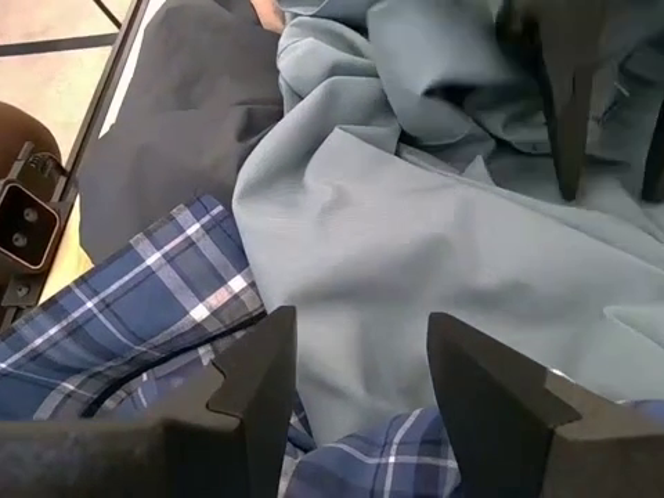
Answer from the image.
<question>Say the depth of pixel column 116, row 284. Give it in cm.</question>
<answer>approx. 16.2 centimetres</answer>
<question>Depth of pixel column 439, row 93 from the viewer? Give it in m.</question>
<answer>approx. 0.177 metres</answer>
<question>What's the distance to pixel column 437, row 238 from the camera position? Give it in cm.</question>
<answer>approx. 14.5 centimetres</answer>
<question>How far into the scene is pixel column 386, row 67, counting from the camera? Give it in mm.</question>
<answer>approx. 175 millimetres</answer>
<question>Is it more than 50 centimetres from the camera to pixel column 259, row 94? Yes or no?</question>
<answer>no</answer>
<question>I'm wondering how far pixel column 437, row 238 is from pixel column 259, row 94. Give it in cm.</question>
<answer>approx. 15.2 centimetres</answer>
